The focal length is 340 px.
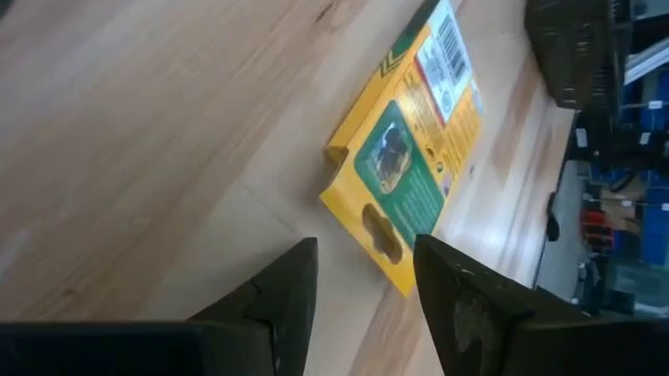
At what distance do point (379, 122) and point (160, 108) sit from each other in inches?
2.66

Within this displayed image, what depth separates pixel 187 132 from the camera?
0.08 meters

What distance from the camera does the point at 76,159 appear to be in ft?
0.22

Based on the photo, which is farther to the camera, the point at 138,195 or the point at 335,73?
the point at 335,73

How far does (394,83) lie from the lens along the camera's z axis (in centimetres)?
12.2

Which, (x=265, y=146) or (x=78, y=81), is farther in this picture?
(x=265, y=146)

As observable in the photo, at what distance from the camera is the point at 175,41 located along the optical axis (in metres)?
0.08

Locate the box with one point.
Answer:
(411,150)

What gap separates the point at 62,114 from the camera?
0.07 meters

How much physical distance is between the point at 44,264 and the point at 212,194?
0.114ft

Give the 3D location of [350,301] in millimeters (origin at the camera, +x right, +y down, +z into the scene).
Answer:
(6, 42, 126)

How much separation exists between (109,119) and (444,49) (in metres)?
0.13

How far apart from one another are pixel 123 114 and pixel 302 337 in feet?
0.20

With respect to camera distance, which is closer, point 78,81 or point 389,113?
point 78,81

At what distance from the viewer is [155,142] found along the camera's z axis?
7.6 cm

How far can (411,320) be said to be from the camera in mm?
157

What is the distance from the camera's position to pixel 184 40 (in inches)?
3.11

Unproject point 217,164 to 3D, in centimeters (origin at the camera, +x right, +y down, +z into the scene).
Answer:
(-2.9, -0.6, 8.7)
